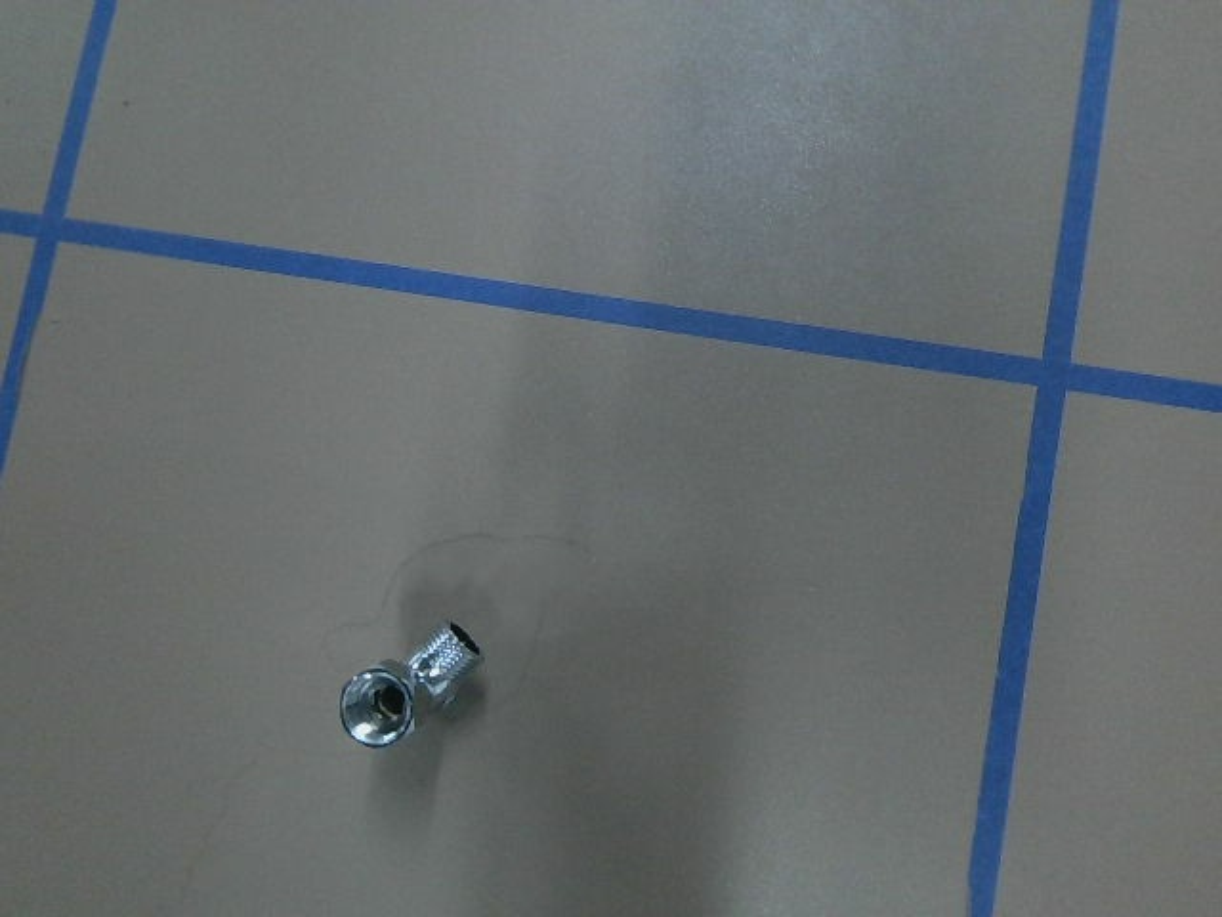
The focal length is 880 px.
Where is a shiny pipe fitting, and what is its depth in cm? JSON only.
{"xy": [379, 698], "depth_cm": 29.0}
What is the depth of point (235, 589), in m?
0.344
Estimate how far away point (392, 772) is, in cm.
33.1
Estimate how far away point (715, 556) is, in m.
0.326
